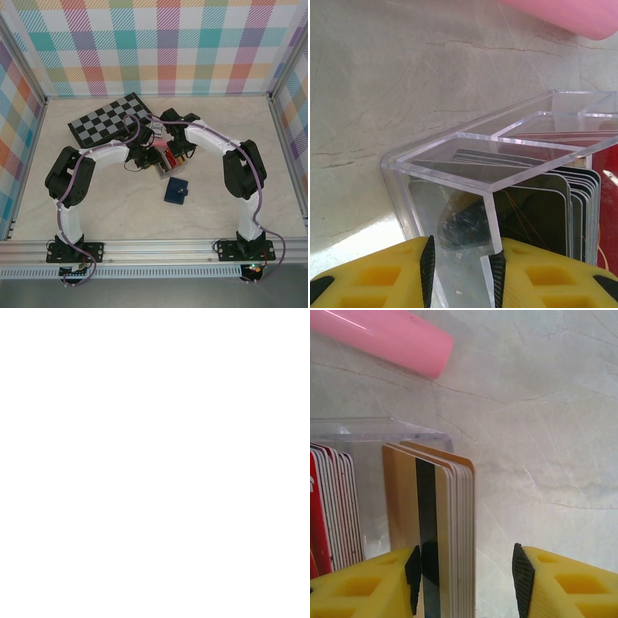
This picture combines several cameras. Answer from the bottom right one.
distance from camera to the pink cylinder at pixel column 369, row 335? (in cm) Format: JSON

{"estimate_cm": 10.8}

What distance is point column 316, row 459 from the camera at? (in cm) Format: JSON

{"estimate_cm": 7.8}

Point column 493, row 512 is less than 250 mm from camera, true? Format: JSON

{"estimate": true}

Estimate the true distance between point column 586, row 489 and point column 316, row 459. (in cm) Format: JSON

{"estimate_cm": 16.2}

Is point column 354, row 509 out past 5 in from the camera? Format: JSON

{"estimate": false}

